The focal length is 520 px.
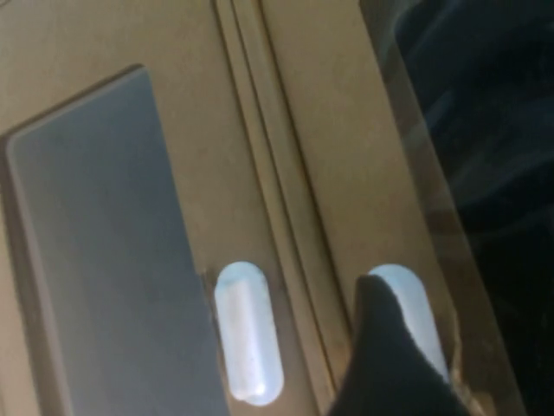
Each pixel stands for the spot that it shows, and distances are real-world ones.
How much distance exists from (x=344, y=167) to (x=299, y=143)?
0.014 m

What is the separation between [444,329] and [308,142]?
5.9cm

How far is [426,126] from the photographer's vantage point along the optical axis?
14.1 centimetres

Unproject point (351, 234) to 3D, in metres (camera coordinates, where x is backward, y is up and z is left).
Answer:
(-0.136, -0.005, -0.021)

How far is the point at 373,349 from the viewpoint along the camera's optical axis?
0.082 meters

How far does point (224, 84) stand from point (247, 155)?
0.074ft

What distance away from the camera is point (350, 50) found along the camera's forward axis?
0.137 m

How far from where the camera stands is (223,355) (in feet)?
0.497

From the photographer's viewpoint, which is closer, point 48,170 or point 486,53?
point 486,53

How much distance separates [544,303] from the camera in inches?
4.96

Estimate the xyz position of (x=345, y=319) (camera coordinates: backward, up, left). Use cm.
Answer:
(-13.6, -2.8, -2.0)

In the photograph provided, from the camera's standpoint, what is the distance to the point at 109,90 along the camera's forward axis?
174 millimetres

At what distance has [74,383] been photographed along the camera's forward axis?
0.181 m

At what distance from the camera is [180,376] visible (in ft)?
0.530

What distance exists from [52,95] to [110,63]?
0.027 metres

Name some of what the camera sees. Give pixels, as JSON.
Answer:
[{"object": "grey window", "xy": [94, 252]}]
